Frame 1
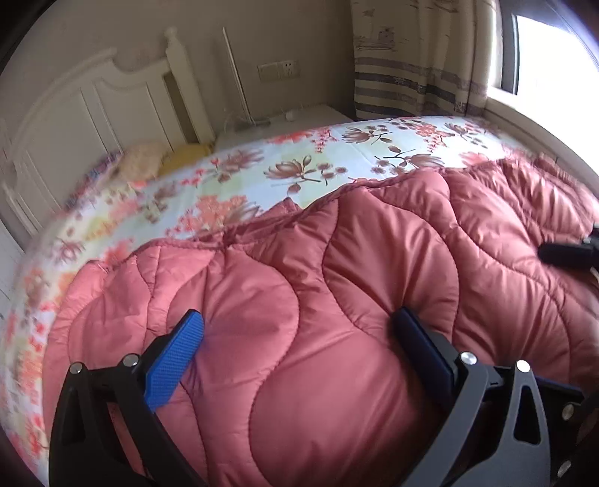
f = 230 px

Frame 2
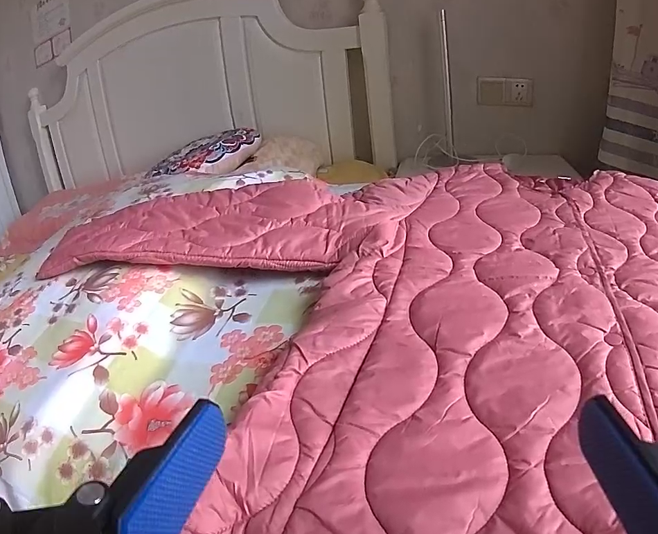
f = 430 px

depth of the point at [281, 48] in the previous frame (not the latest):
692 mm
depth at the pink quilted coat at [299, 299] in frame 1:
110 mm
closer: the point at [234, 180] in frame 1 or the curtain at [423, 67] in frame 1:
The point at [234, 180] in frame 1
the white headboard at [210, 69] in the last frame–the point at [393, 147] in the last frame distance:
653 mm
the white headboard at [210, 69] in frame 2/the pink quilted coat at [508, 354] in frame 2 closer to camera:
The pink quilted coat
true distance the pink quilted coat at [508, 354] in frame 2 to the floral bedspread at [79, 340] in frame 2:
361 mm
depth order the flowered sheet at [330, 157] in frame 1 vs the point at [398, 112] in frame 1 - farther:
The point at [398, 112] in frame 1
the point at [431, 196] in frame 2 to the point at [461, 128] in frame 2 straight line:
807 mm
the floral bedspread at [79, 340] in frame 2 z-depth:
344 mm
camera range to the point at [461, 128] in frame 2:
1206 mm
